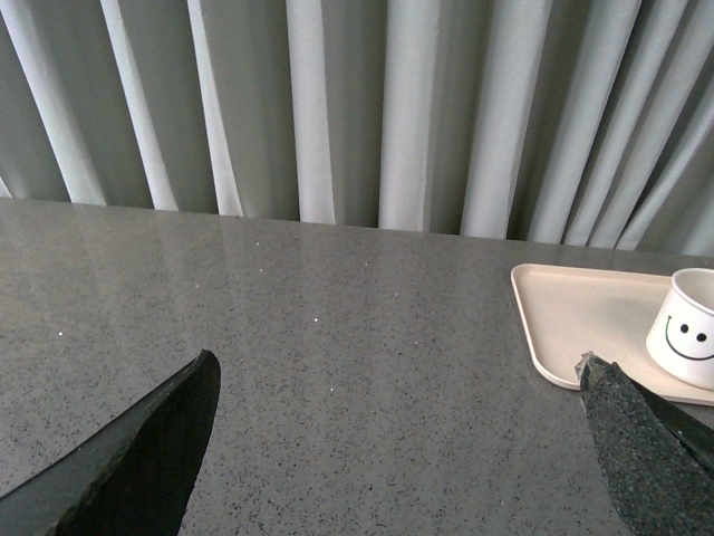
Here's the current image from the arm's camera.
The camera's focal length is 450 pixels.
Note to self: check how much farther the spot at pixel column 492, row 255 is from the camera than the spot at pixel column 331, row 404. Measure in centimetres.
Roughly 24.6 cm.

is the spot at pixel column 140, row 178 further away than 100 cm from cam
No.

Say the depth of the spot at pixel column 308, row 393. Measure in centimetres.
Roughly 40.7 cm.

